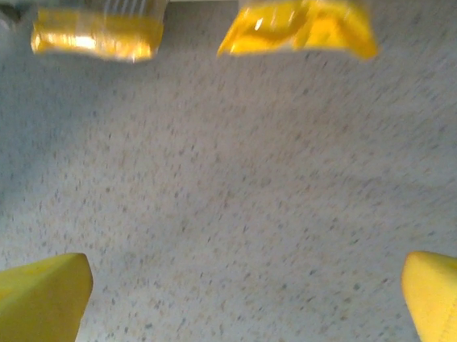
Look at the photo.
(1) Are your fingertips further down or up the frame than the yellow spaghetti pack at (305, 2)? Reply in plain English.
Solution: In the frame, the fingertips appear further down.
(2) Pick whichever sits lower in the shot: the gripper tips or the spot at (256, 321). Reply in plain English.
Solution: The spot at (256, 321) is lower in the shot.
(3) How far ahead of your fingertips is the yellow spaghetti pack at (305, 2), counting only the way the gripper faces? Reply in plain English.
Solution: Along the gripper's pointing direction, the yellow spaghetti pack at (305, 2) lies ahead of the fingertips by 10.9cm.
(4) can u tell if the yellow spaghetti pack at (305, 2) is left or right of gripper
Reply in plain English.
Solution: Relative to the end effector, the yellow spaghetti pack at (305, 2) falls on the right.
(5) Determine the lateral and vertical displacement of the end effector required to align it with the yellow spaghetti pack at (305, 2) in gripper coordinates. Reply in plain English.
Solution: To center the yellow spaghetti pack at (305, 2) on the tool axis, the gripper moves 3.1cm to the right and 7.0cm up.
